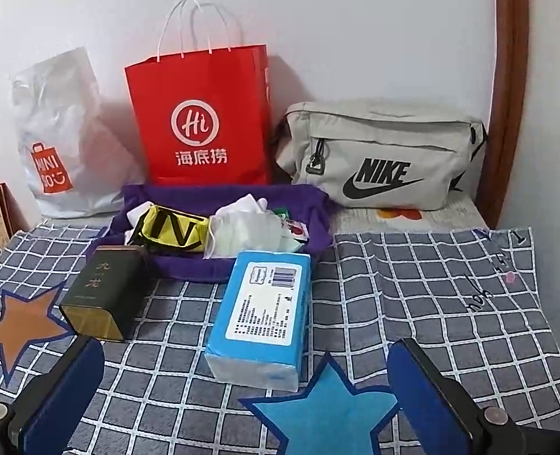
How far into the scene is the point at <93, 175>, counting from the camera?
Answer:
55.8 centimeters
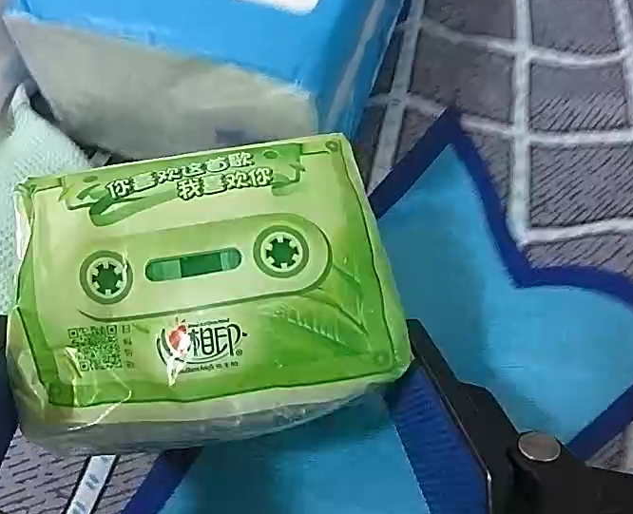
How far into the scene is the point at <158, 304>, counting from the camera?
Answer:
9.9 centimeters
